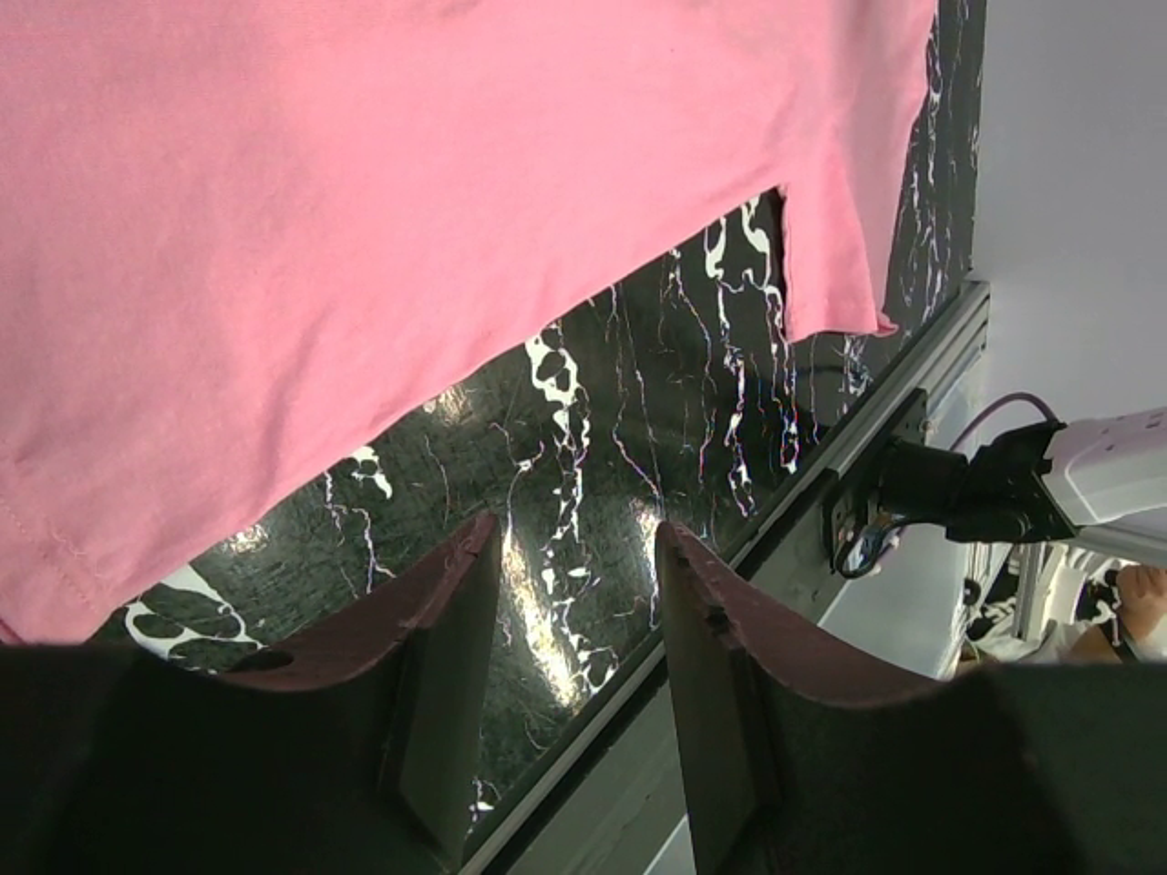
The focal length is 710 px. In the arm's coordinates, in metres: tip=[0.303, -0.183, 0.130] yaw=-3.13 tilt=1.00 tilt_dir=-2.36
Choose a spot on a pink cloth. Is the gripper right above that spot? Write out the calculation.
Pink cloth: pixel (285, 214)
Where the gripper would land: (309, 443)
Offset right in the picture ≈ -0.002 m
Offset up in the picture ≈ 0.069 m
Picture right, in the arm's axes = (cos(yaw), sin(yaw)) = (cos(-3.13), sin(-3.13)) = (-1.000, -0.012)
Picture up, in the arm's axes = (-sin(yaw), cos(yaw)) = (0.012, -1.000)
Move = offset right × picture right + offset up × picture up = -0.002 × (-1.000, -0.012) + 0.069 × (0.012, -1.000) = (0.003, -0.069) m
New position = tip + move = (0.303, -0.183) + (0.003, -0.069) = (0.306, -0.252) m
Length of the move = √(0.003² + (-0.069)²) = 0.069 m
Lined up (within 0.02 m)? 0.069 ≥ 0.02, so no
